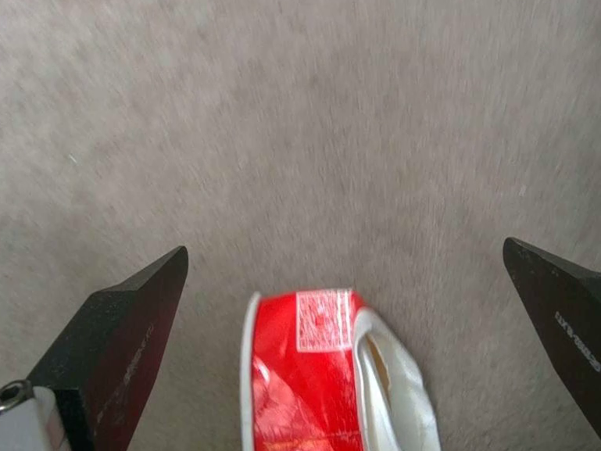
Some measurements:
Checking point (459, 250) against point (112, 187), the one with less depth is point (459, 250).
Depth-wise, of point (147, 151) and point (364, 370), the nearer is point (364, 370).
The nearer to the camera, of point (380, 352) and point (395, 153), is point (380, 352).
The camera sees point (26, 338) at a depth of 261 mm.
